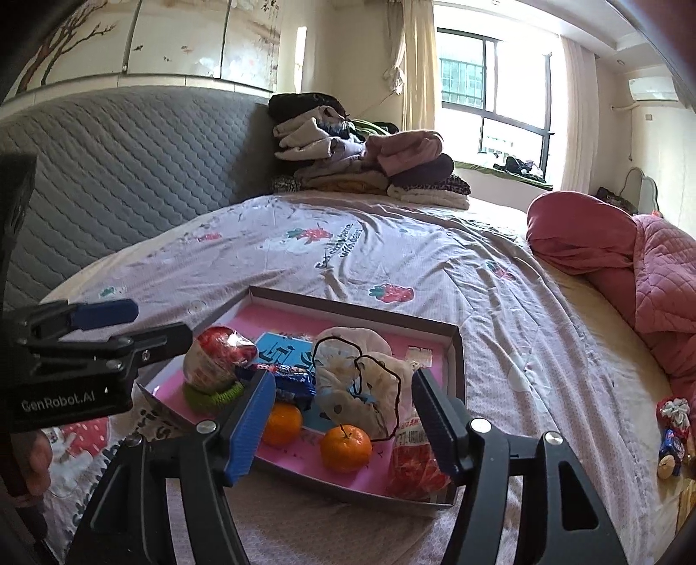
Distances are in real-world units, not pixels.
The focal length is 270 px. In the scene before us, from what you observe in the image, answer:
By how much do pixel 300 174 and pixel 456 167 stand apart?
1881mm

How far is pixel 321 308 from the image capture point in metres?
0.363

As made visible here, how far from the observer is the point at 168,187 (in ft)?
2.356

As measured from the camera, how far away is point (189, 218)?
0.842m

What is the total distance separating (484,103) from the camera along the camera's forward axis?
224.4 cm

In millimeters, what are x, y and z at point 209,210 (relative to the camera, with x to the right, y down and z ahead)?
(-549, -379, 930)

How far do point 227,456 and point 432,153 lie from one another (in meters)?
1.242

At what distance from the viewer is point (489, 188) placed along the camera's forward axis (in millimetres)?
2290

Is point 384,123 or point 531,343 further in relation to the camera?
point 384,123

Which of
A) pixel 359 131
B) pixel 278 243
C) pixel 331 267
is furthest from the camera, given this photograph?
pixel 359 131

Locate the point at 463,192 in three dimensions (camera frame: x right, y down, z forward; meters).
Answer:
(0.557, -0.527, 1.090)

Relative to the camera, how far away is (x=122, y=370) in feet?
0.241

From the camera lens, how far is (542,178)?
6.913ft

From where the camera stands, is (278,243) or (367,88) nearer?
(278,243)

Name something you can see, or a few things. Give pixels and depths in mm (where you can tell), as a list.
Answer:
- shallow dark-rimmed tray (456,347): 293 mm
- pink quilt (651,278)
- cloth drawstring pouch (360,382): 232 mm
- red-printed packet (413,469): 147 mm

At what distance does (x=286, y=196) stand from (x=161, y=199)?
51.4 cm

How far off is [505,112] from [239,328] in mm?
3710

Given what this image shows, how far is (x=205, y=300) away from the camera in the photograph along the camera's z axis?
38.3 centimetres
